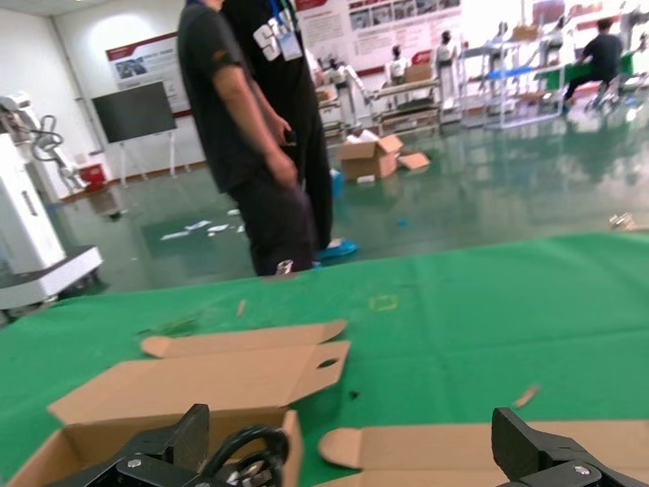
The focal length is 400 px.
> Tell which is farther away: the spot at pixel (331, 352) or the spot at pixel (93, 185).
the spot at pixel (93, 185)
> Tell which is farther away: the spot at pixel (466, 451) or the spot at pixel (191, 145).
the spot at pixel (191, 145)
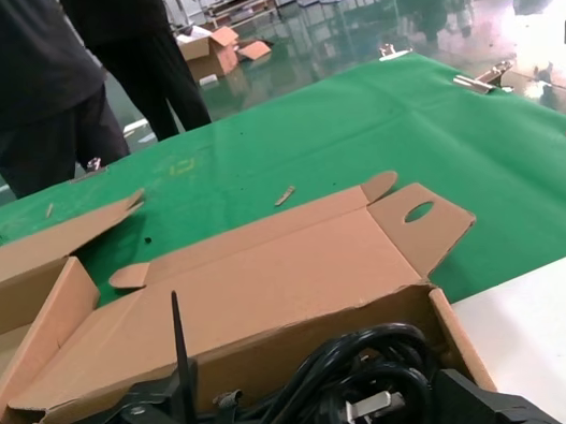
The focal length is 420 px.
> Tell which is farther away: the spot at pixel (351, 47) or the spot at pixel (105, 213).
the spot at pixel (351, 47)
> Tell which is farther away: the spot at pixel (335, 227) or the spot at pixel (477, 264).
the spot at pixel (335, 227)
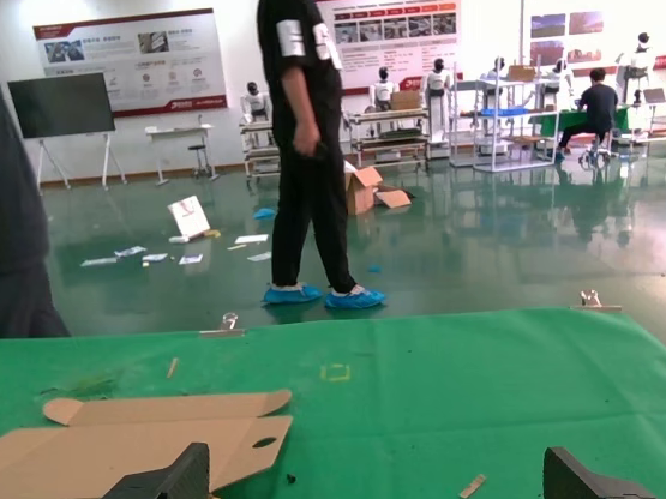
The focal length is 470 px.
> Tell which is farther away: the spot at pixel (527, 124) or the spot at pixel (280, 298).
the spot at pixel (527, 124)
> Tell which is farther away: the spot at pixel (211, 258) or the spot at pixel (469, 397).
the spot at pixel (211, 258)
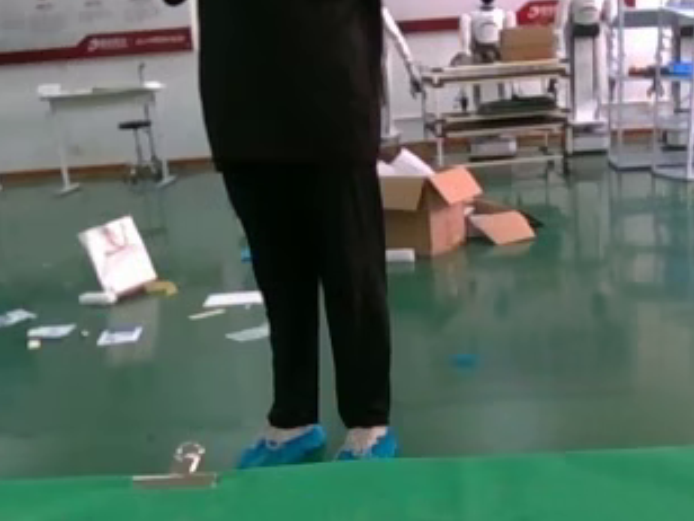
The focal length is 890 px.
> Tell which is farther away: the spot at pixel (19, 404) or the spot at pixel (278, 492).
the spot at pixel (19, 404)
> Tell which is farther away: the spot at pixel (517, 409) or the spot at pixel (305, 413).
the spot at pixel (517, 409)
